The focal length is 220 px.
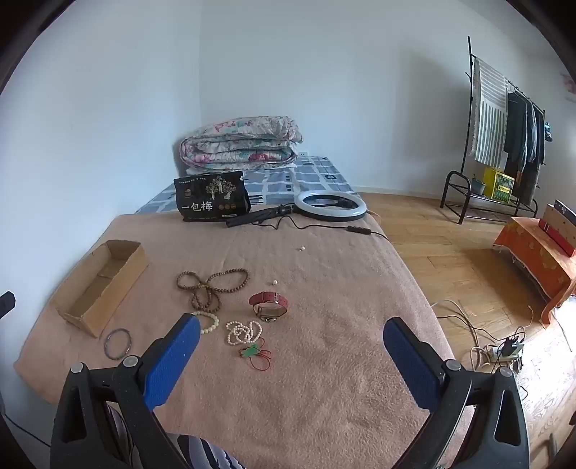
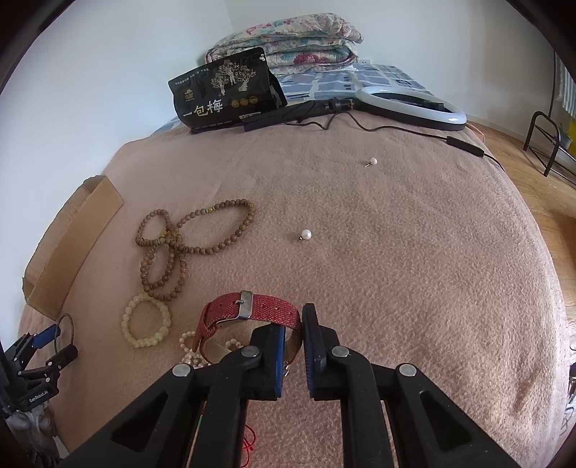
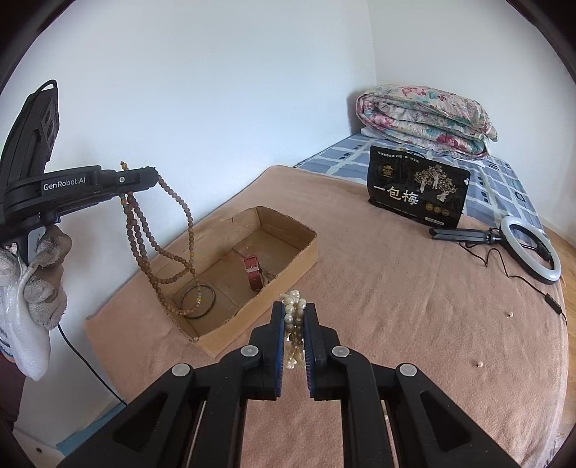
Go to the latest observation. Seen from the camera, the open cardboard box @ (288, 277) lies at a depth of 34 centimetres.
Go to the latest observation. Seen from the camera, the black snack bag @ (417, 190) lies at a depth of 42 centimetres.
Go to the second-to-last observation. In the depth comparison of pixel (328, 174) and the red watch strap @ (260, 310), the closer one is the red watch strap @ (260, 310).
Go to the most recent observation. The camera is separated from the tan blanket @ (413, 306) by 31 centimetres.
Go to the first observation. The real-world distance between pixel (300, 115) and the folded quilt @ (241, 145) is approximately 64 centimetres.
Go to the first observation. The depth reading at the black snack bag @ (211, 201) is 64 centimetres.
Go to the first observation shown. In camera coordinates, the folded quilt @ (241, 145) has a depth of 119 centimetres.
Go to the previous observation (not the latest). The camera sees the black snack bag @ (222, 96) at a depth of 35 centimetres.
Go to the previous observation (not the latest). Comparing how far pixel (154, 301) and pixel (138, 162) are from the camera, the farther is pixel (138, 162).
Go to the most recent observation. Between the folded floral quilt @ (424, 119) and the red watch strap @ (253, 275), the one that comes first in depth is the red watch strap.
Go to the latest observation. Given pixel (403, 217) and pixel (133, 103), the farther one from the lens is pixel (403, 217).
